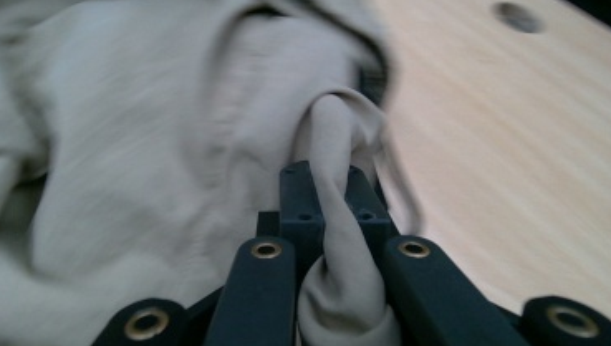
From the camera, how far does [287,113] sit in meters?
0.138

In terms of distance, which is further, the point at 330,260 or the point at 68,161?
the point at 68,161

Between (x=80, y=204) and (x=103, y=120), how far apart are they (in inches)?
1.67

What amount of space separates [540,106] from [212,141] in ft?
0.902

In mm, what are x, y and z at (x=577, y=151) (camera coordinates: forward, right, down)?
(279, 205, -16)

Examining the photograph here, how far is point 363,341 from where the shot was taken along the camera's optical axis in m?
0.062

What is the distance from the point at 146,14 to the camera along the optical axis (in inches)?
7.27

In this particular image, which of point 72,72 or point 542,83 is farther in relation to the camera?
point 542,83

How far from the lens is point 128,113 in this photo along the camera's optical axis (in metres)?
0.158

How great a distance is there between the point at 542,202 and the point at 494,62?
0.449ft

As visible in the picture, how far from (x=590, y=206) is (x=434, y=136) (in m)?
0.114

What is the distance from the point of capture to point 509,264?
215 mm

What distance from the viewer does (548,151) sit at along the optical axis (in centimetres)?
27.3

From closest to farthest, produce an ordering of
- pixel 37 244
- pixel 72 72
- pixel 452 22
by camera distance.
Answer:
pixel 37 244 < pixel 72 72 < pixel 452 22

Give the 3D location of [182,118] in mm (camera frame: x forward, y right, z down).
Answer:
(159, -55, -25)

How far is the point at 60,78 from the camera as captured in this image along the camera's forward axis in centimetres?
16.1

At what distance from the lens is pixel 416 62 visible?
29.4 cm
